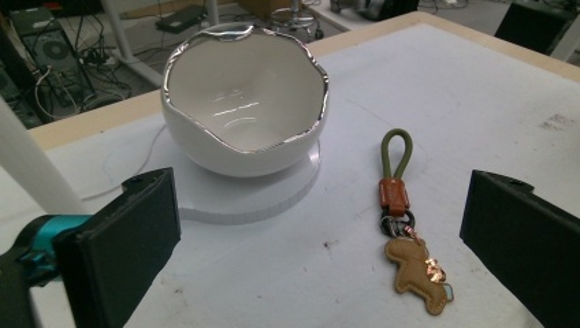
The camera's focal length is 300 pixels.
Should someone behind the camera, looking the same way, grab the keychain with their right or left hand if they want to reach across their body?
left

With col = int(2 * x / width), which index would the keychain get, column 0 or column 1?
column 1

